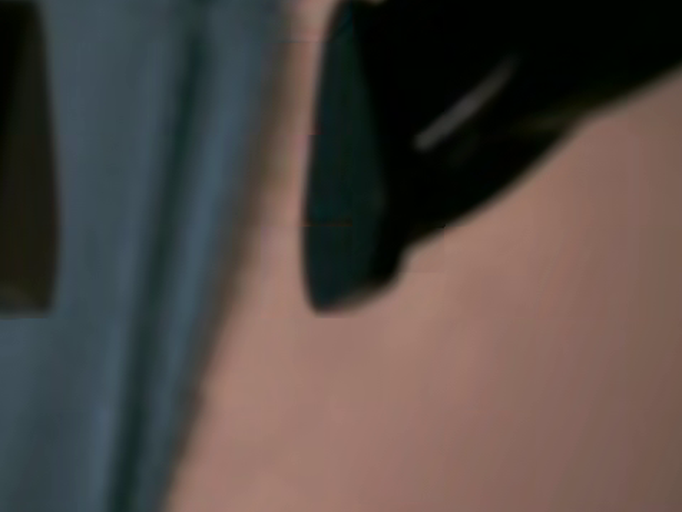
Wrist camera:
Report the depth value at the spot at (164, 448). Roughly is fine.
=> 29 centimetres
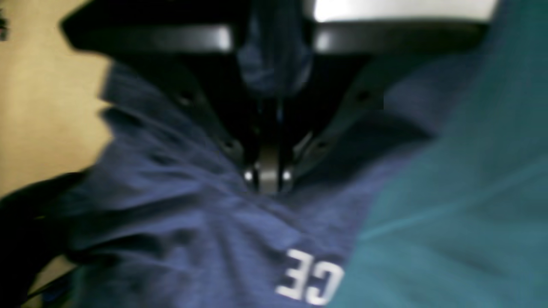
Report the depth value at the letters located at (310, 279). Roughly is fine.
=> 20 centimetres
